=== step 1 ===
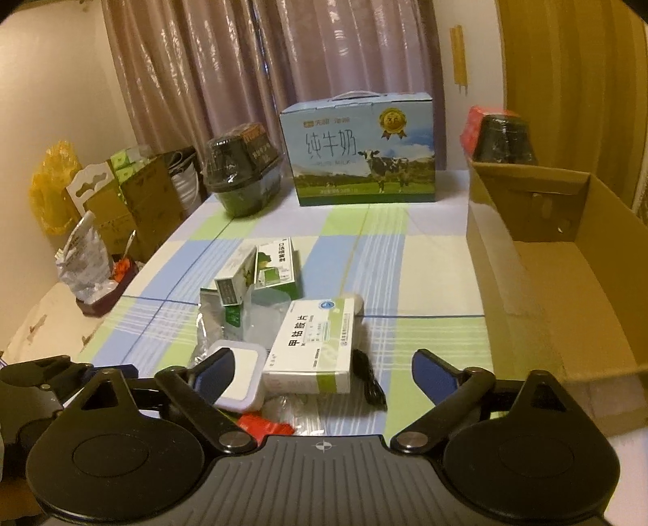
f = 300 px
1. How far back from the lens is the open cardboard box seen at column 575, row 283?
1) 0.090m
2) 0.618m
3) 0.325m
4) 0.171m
3)
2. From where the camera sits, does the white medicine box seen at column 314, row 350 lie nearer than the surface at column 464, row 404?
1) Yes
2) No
2)
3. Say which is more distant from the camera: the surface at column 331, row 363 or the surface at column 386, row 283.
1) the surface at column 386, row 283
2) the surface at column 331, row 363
1)
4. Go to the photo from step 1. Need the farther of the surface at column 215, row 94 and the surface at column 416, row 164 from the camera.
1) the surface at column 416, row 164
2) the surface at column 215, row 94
2)
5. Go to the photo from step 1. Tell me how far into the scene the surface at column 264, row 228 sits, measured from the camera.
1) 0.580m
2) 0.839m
1)
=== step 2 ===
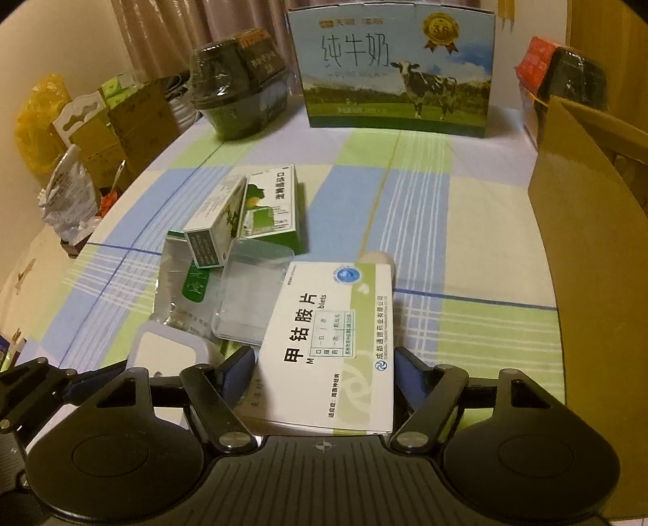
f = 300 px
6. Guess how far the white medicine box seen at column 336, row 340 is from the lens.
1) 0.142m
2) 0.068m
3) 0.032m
1)
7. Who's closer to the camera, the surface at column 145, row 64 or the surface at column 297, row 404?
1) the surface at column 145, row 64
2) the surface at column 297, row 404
2)
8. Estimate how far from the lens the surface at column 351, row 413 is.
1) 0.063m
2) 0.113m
2)
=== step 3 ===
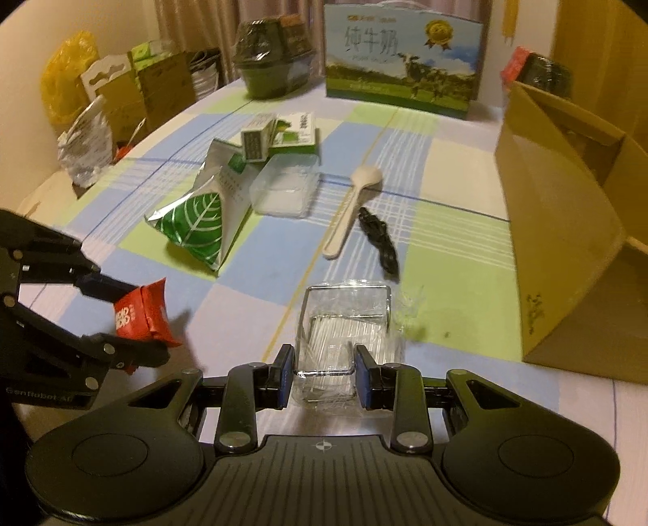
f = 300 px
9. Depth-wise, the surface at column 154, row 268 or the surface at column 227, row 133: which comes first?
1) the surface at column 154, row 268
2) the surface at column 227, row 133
1)
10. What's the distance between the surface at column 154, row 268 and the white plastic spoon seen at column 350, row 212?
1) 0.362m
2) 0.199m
2)
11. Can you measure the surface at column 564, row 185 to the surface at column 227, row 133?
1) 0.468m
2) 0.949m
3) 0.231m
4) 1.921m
1)
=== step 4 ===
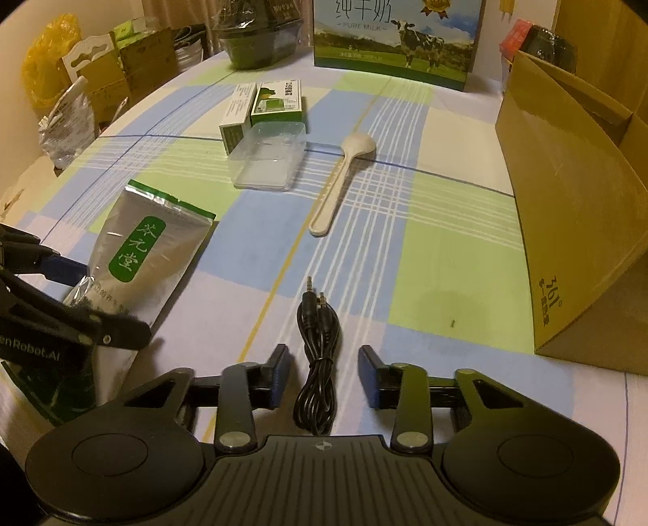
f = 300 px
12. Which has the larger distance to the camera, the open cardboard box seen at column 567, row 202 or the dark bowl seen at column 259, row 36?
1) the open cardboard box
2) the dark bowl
2)
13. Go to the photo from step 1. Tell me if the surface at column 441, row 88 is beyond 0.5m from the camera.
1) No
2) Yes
2)
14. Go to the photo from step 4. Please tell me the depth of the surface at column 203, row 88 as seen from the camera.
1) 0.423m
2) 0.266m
1)
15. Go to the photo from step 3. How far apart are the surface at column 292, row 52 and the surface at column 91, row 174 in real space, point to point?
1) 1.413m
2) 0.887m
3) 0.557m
2)
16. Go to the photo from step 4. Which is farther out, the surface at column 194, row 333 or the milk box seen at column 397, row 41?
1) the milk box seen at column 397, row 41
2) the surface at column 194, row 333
1)
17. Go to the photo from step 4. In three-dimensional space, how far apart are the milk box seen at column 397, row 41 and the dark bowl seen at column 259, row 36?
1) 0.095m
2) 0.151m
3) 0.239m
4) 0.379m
3)
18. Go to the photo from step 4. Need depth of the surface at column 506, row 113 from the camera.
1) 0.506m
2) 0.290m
2)
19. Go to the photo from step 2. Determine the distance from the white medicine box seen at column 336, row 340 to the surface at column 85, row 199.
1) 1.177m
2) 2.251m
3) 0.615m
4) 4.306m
1)
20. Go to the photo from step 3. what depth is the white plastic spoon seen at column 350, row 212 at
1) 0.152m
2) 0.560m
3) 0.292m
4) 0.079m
3)
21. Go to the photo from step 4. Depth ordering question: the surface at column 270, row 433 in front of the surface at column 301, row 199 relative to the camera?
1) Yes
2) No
1)
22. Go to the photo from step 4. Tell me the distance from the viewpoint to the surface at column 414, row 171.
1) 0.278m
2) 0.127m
1)
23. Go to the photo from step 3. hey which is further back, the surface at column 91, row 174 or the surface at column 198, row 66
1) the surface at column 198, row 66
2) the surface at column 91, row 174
1)
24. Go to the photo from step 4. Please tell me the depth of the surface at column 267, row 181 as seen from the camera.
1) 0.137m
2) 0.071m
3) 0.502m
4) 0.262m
4)
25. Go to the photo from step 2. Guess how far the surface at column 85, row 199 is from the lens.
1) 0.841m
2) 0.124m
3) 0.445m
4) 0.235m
1)
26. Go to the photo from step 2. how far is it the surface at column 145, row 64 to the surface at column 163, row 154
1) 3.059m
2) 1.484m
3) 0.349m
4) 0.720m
2)
